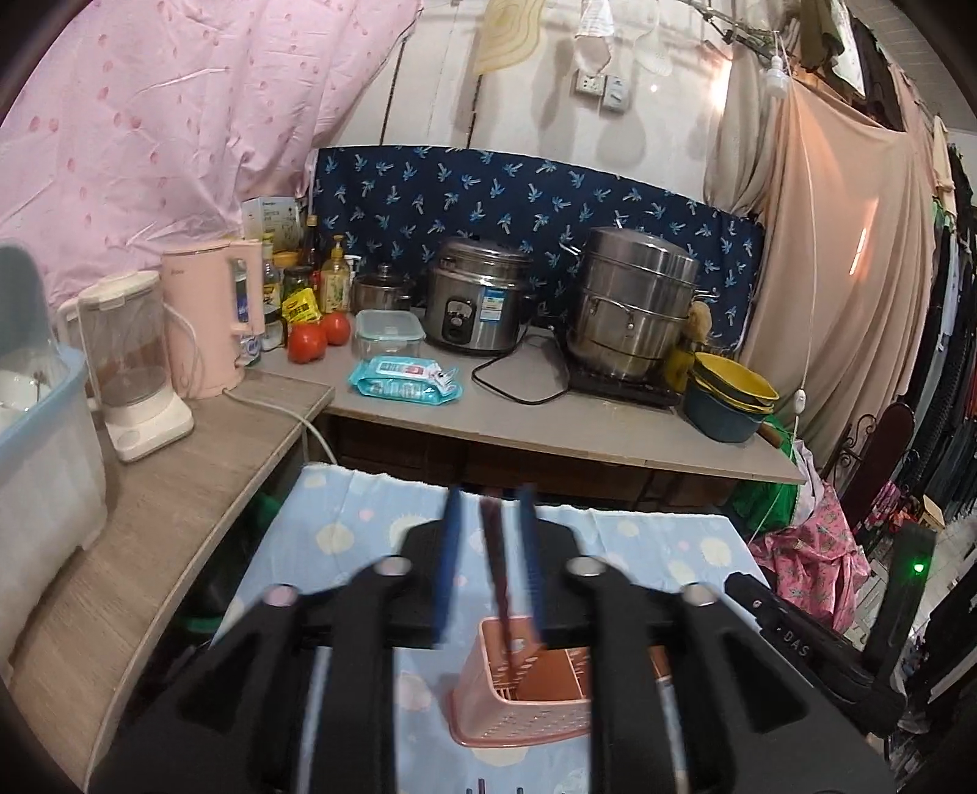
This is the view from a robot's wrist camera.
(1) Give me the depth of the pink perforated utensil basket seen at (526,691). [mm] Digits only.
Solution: 237
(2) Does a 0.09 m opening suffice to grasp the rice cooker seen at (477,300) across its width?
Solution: no
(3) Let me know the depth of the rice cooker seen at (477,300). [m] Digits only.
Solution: 0.813
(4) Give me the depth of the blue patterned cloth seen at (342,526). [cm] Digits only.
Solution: 39.4
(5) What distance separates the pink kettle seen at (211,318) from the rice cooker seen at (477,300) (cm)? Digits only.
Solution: 54.6
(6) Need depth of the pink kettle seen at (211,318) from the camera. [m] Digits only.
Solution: 0.450
